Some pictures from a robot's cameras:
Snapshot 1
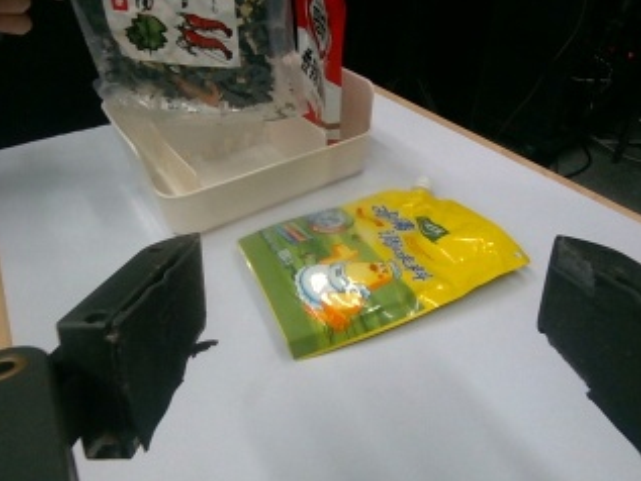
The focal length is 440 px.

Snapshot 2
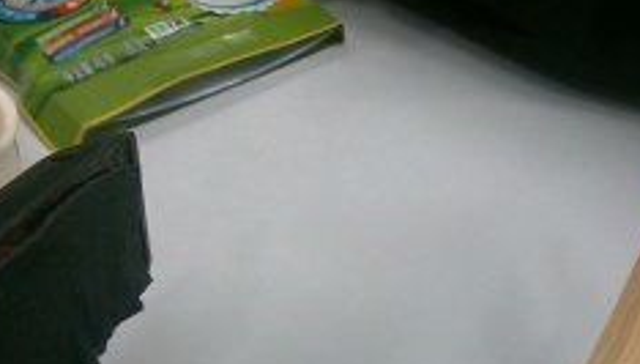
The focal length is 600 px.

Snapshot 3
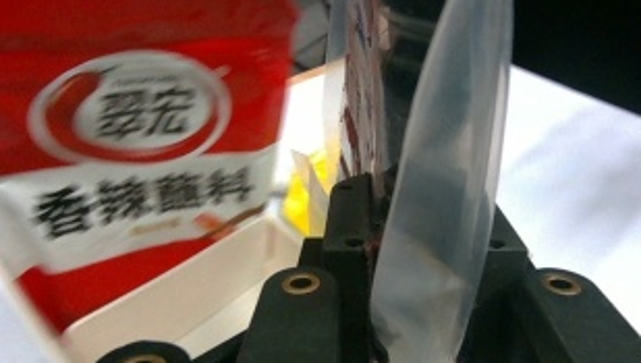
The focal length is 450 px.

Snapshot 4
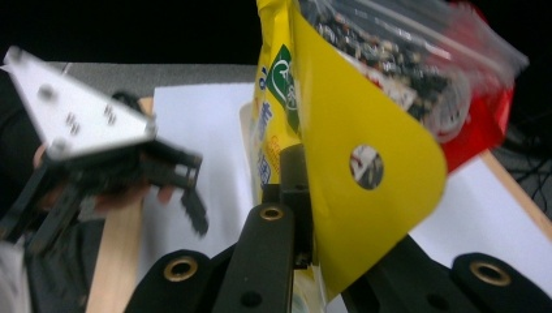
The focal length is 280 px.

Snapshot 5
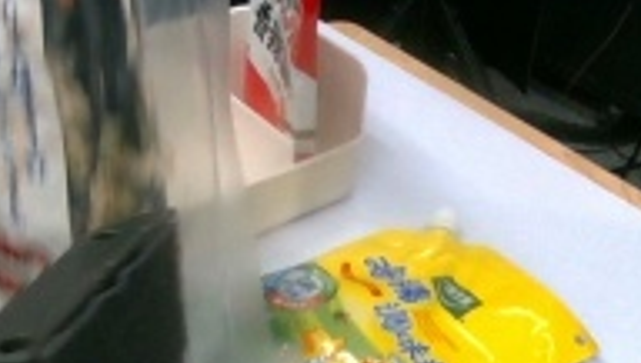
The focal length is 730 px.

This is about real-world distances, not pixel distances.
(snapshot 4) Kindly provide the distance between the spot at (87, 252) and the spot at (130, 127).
The spot at (130, 127) lies at a distance from the spot at (87, 252) of about 0.26 m.
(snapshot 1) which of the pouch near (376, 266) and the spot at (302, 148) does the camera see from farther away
Comparing the spot at (302, 148) and the pouch near (376, 266), the more distant object is the spot at (302, 148).
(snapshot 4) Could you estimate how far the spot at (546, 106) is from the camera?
The spot at (546, 106) sits 1.14 m from the camera.
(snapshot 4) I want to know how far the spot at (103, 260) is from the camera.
Relative to the camera, the spot at (103, 260) sits at a depth of 0.32 m.
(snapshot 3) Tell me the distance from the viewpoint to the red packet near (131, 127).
As far as I can tell, the red packet near (131, 127) is 0.23 m from the camera.
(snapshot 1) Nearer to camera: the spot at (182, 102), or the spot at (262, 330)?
Weighing the spot at (182, 102) against the spot at (262, 330) for camera distance, the nearer is the spot at (262, 330).
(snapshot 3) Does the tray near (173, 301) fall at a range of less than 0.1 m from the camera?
No
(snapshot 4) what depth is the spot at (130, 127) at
The spot at (130, 127) sits 0.18 m from the camera.
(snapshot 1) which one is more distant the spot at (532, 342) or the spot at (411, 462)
Depth comparison of the spot at (532, 342) and the spot at (411, 462): the farther is the spot at (532, 342).
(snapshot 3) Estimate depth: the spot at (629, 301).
Seen from the camera, the spot at (629, 301) lies at a depth of 0.33 m.
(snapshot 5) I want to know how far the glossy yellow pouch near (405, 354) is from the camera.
Measured from the camera, the glossy yellow pouch near (405, 354) is 0.36 m away.
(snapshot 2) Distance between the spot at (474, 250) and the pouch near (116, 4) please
The actual distance between the spot at (474, 250) and the pouch near (116, 4) is close to 0.17 m.
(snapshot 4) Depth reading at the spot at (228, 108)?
The camera sees the spot at (228, 108) at a depth of 0.47 m.
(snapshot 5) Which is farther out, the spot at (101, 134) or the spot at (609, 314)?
Of the pair the spot at (101, 134) and the spot at (609, 314), the one farther out is the spot at (609, 314).
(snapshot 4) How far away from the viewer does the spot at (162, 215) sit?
The camera's distance to the spot at (162, 215) comes out to 0.34 m.
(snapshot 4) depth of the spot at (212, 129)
The spot at (212, 129) has a depth from the camera of 0.43 m.
